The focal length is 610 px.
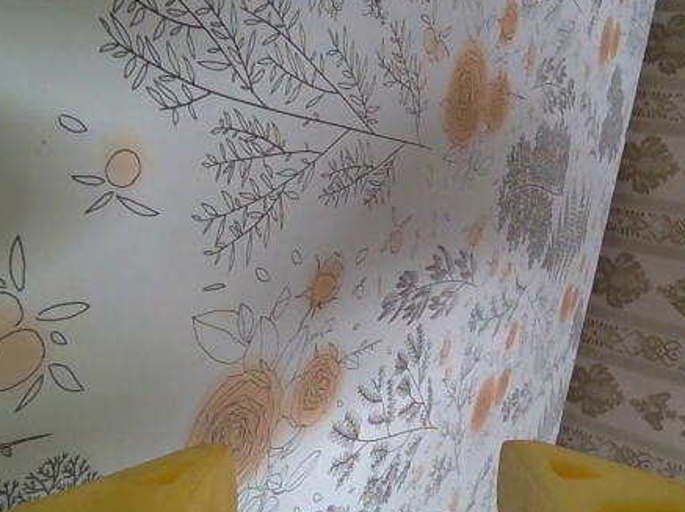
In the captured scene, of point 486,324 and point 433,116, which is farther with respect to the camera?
point 486,324

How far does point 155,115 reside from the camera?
0.13 m

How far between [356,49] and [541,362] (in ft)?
1.38

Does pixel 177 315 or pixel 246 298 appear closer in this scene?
pixel 177 315

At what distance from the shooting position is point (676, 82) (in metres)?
0.69

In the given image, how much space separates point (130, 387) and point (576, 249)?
49.7 centimetres

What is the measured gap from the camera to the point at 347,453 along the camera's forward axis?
24.6cm

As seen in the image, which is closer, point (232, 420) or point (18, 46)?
point (18, 46)

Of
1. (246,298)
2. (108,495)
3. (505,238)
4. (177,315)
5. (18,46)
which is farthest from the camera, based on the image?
(505,238)

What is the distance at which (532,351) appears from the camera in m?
0.50

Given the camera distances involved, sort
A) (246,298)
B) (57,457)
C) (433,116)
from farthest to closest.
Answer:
(433,116), (246,298), (57,457)

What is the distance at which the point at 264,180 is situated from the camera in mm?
164

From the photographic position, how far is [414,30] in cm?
21.6

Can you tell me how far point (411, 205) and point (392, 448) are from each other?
0.12 meters

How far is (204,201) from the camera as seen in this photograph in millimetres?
148

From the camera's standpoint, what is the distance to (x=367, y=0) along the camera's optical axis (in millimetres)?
186

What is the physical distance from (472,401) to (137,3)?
0.32 meters

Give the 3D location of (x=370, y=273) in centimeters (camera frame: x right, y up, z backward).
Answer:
(1.1, -0.6, -22.9)

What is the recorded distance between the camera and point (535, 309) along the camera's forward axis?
1.554 ft

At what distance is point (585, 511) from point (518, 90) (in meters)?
0.29

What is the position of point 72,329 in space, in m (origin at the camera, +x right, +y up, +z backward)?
(-0.055, -0.015, -0.125)

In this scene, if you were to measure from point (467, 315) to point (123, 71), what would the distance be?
25.3 cm

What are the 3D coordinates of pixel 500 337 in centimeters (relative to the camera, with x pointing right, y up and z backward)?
(10.6, -5.4, -40.5)
